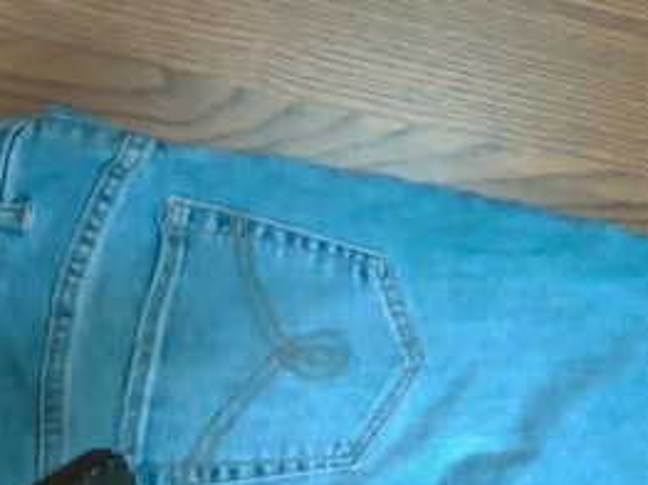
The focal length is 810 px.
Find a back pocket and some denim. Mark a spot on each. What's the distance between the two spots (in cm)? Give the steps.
Back pocket: pixel (275, 357), depth ≈ 42.0 cm
Denim: pixel (436, 384), depth ≈ 44.5 cm
Difference across the image ≈ 8.6 cm
Depth difference = 44.5 - 42.0 = 2.5 cm
Straight-line distance = √(difference across the image² + depth difference²) = √(8.6² + 2.5²) = 9.0 cm
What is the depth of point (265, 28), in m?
0.424
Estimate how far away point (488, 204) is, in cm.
45.6
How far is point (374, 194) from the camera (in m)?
0.437
